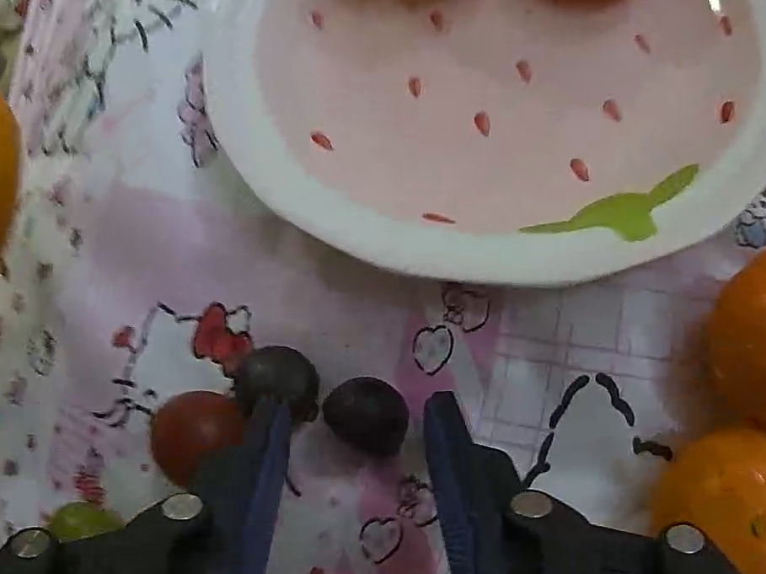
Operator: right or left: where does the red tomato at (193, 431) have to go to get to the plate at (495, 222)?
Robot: Right.
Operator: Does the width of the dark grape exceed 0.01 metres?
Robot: Yes.
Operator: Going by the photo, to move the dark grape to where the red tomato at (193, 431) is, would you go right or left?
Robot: Left.
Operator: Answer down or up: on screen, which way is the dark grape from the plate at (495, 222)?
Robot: Down.
